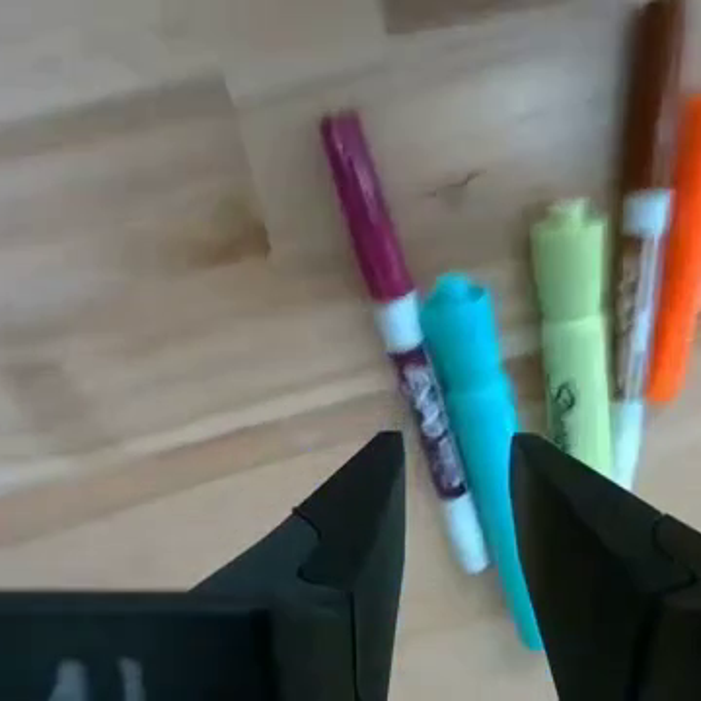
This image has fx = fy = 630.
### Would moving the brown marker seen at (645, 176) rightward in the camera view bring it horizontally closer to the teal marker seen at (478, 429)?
No.

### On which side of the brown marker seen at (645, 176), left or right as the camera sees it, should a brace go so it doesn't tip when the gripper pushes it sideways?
Right.

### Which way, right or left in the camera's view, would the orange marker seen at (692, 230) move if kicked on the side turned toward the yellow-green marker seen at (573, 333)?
Right.

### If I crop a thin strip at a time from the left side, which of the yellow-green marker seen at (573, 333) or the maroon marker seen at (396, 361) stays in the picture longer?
The yellow-green marker.

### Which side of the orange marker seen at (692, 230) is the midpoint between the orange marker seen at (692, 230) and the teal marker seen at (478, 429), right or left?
Left.

